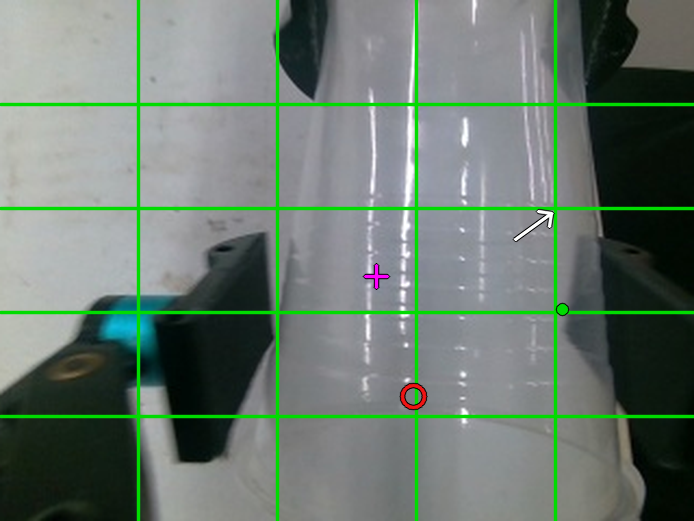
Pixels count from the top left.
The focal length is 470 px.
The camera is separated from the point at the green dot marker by 94 millimeters.
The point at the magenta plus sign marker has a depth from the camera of 105 millimeters.
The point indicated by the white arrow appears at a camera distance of 105 millimeters.
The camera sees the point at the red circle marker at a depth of 97 millimeters.
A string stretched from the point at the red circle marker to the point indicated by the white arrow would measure 52 millimeters.
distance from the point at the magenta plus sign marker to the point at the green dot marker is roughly 40 millimeters
